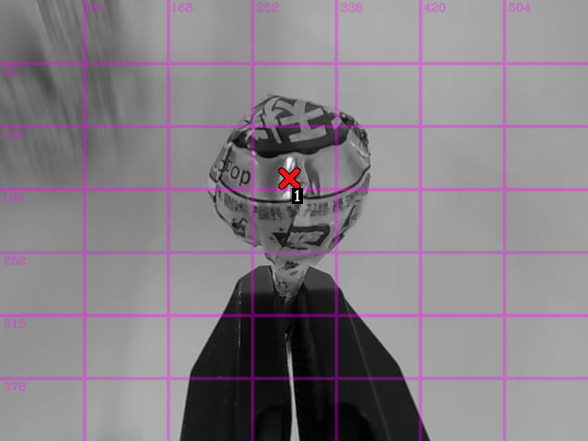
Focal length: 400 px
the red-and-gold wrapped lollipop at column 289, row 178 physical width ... 0.030 metres.
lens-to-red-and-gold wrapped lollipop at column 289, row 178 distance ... 0.071 metres.
